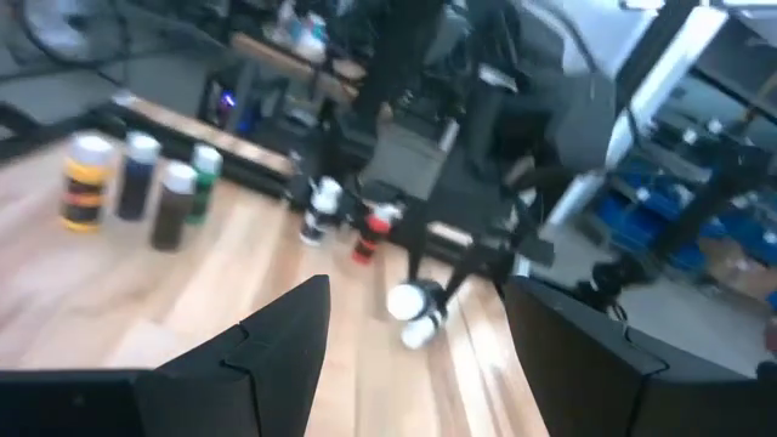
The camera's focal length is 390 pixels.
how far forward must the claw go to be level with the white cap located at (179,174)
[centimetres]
31 centimetres
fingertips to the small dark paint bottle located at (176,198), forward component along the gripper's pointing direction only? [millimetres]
306 millimetres
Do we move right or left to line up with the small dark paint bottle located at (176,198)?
Left
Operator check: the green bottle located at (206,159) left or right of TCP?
Left
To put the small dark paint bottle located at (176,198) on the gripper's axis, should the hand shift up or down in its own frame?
Down
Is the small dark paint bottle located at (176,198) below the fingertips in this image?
No
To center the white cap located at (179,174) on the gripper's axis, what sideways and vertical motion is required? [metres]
Left by 0.24 metres and down by 0.04 metres
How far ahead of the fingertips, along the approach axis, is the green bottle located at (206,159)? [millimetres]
374 millimetres
